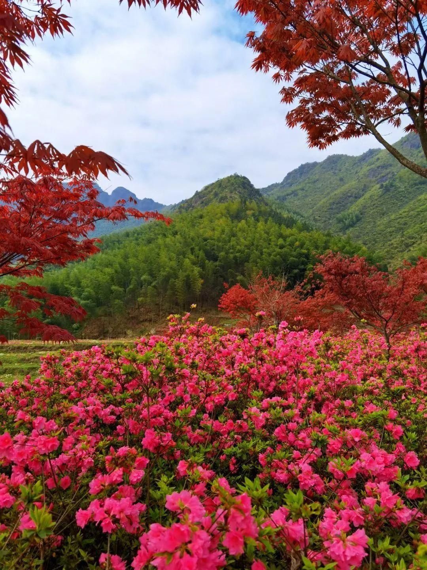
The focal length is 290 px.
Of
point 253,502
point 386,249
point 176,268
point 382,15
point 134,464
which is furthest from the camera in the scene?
point 386,249

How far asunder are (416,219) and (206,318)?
3824 centimetres

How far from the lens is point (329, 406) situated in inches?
97.4

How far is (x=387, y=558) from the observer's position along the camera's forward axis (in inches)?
45.3

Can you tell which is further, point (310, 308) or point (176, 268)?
point (176, 268)

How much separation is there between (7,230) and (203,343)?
2.38m

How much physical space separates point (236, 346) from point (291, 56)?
3.18 metres

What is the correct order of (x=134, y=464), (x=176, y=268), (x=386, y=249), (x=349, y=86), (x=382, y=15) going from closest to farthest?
(x=134, y=464), (x=382, y=15), (x=349, y=86), (x=176, y=268), (x=386, y=249)

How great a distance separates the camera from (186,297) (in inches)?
995

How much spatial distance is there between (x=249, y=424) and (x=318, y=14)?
3401mm

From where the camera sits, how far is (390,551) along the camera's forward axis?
1188 millimetres

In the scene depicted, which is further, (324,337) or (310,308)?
(310,308)

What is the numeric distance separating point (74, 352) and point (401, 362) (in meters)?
4.75

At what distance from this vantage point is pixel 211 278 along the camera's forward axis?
27844 mm

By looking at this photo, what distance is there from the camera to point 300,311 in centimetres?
1018

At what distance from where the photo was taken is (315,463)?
179 centimetres

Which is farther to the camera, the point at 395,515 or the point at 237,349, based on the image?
the point at 237,349

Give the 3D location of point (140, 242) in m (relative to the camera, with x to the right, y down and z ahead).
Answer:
(-9.32, -5.41, 36.81)

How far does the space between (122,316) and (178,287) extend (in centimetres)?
520

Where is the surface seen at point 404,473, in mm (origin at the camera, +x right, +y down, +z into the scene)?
(1228, 1208, 1841)

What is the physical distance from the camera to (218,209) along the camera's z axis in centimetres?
4919

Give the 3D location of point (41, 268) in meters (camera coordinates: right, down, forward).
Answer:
(-2.54, -0.24, 4.23)

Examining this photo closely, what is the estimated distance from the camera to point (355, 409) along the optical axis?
8.50ft
